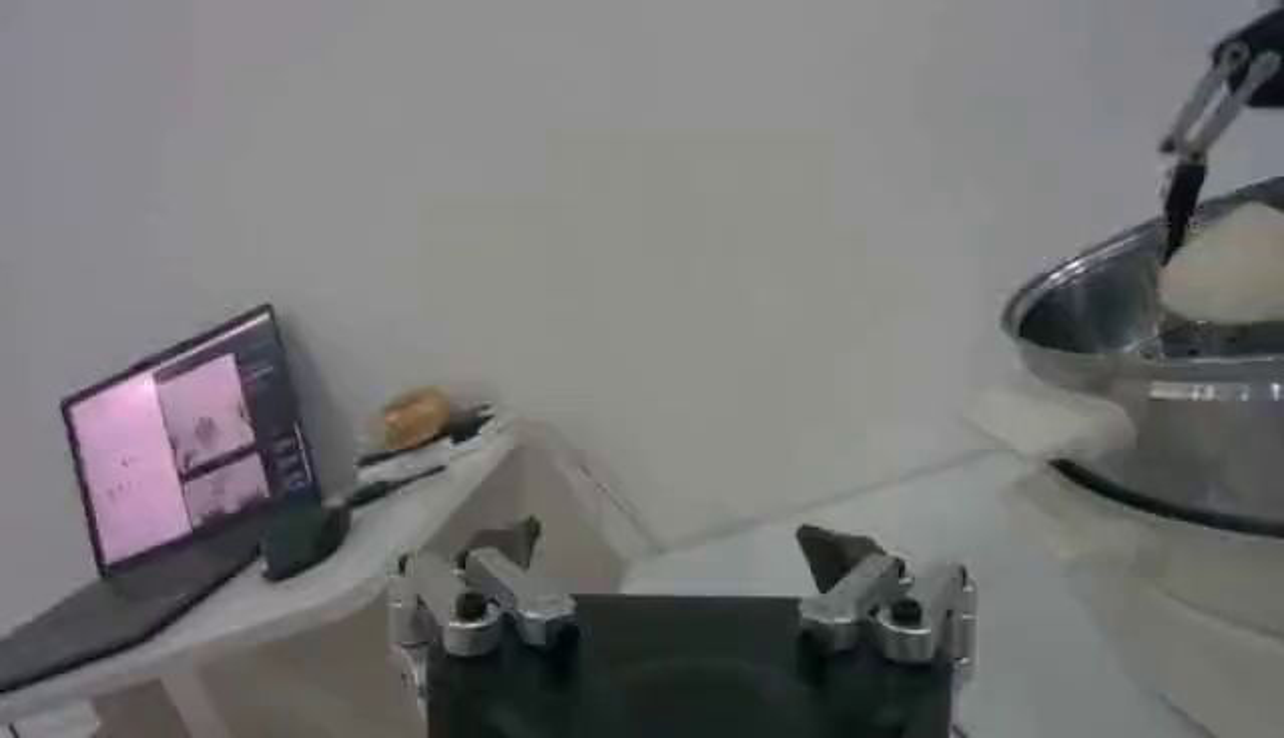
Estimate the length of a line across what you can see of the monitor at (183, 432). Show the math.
True size ≈ 24.2 cm
Opposite edges: (156, 355), (216, 523)
Size in pixels = sqrt((216 - 156)^2 + (523 - 355)^2) = 178 px
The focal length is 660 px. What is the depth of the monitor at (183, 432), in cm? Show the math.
Depth = focal length * true size / size in pixels = 660 * 24.2 / 178 = 89.7 cm
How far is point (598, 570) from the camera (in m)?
0.822
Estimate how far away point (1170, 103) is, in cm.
57.1
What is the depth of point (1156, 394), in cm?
26.9
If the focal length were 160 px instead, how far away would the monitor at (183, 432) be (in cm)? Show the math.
Depth = focal length * true size / size in pixels = 160 * 24.2 / 178 = 21.8 cm
